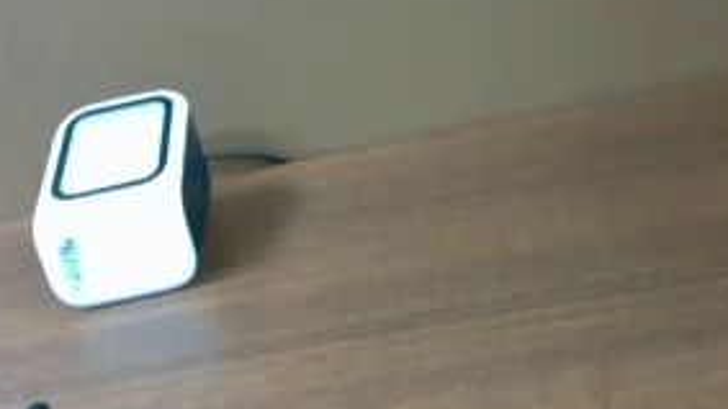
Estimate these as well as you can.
> Camera distance of the spot at pixel (477, 9)?
588 millimeters
> Estimate the camera's range to the spot at pixel (631, 9).
584 millimeters
> Let me know the depth of the spot at pixel (484, 101).
622 millimeters
> Where along the depth axis is the spot at pixel (685, 387), counting from the camera?
346 millimeters
> Judging from the image, how far is the spot at pixel (477, 9) from the spot at pixel (544, 194)?
155 millimeters
